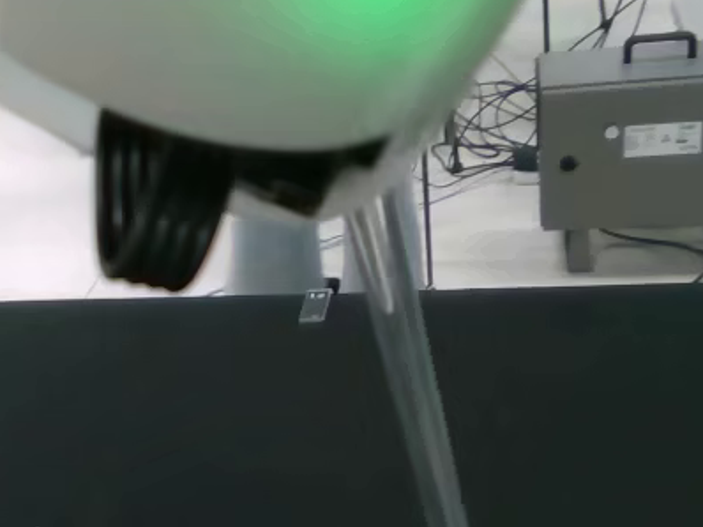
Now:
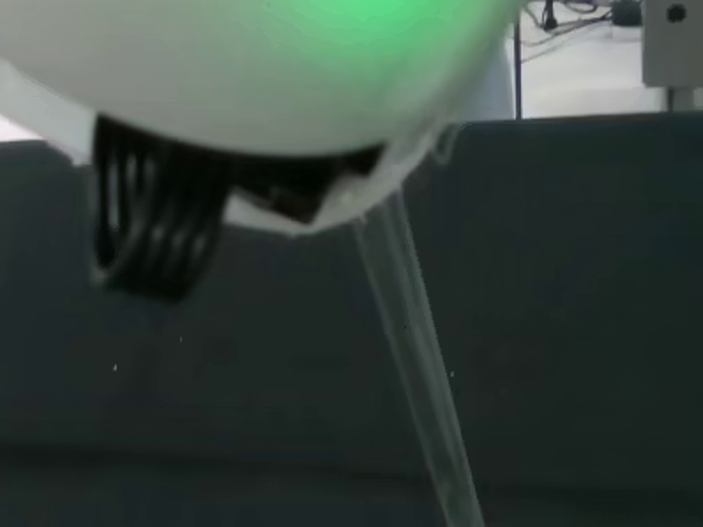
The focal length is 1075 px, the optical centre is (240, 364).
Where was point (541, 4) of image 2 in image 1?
[448, 149]
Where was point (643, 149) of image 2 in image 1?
[511, 323]
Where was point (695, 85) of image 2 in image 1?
[589, 227]
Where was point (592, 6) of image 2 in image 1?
[495, 151]
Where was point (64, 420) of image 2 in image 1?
out of view
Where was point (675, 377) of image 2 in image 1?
out of view
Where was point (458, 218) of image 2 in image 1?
[349, 386]
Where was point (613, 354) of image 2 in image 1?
[480, 517]
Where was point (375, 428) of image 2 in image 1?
out of view
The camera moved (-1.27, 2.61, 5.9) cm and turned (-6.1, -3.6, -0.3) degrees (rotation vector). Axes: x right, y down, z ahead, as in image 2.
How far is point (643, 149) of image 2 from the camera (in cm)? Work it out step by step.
Same point in image 1: (511, 323)
Lens distortion: small
With the camera's turn undone = (511, 323) rotated by (6.1, 3.6, 0.3) degrees = (588, 207)
Shift in y = 207 - 149 = 58 px
Pixels from centre = 207 - 364 = -157 px
Depth = (focal length × move down - pixels from centre × move ahead) / shift = (1075 × 2.61 - (-157) × 5.9) / 58 = (2805.75 - (-926.3)) / 58 = 3732.05 / 58 = 64.3 cm
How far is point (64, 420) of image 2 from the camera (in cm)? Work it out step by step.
Same point in image 1: out of view, so can't triangulate
Depth ≈ 54.5 cm
